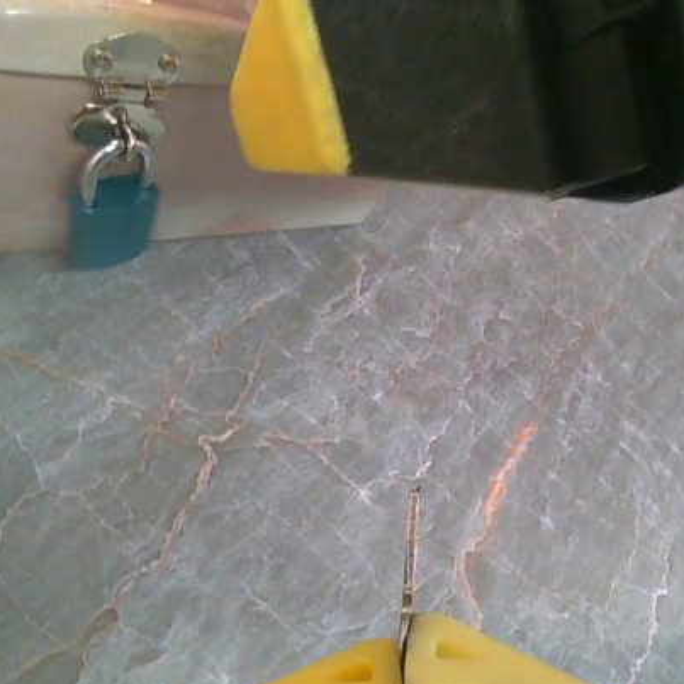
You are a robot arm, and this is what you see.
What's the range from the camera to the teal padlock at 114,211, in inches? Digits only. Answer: 7.3
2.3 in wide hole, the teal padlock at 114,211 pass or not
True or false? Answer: True
